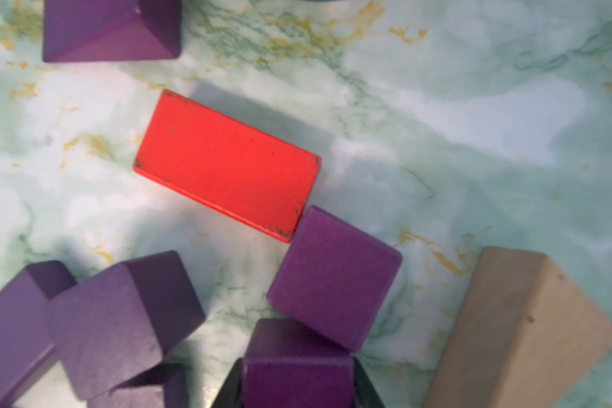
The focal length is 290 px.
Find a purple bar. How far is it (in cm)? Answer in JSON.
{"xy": [297, 370], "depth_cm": 7.3}
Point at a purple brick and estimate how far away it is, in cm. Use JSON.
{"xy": [332, 283], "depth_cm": 8.1}
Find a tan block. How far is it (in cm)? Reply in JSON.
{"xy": [531, 336], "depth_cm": 7.6}
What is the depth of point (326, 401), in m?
0.074
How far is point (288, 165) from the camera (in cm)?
9.7
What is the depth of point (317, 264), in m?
0.082
